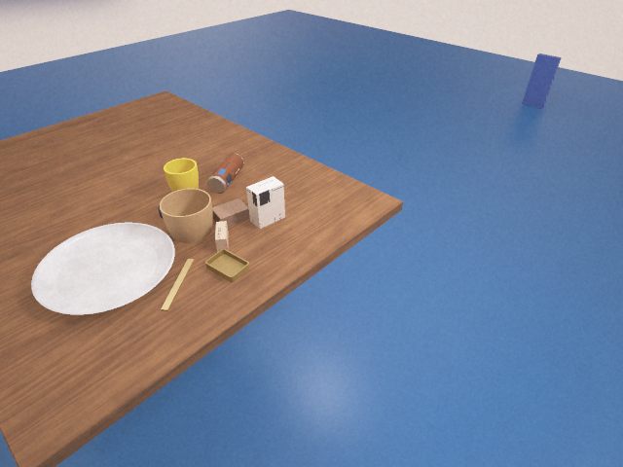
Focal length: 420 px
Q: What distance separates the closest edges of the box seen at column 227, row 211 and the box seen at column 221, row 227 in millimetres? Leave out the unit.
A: 17
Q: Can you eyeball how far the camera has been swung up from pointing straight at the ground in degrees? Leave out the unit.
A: 51
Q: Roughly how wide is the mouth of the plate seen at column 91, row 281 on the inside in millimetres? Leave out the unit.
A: 266
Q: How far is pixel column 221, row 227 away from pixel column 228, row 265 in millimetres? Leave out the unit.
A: 96
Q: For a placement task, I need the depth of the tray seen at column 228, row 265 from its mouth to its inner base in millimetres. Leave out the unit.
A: 12
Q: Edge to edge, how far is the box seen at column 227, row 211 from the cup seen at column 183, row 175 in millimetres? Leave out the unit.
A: 91
